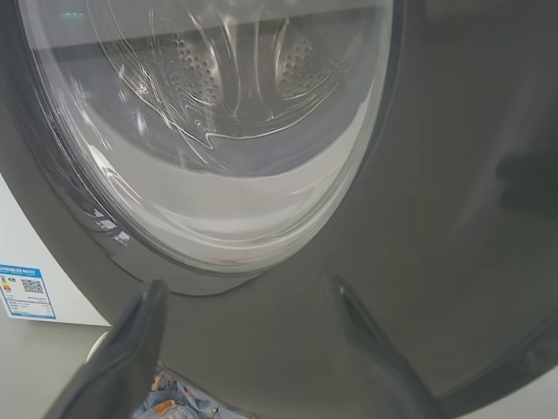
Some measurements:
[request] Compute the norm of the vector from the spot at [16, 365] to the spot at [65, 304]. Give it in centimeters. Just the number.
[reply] 10.3
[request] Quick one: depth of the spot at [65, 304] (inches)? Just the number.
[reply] 20.3
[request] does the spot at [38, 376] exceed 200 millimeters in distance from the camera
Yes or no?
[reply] Yes.
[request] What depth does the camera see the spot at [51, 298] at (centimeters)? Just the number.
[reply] 50.9
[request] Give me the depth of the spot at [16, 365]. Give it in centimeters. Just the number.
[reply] 49.7
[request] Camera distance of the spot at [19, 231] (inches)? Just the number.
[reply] 17.2
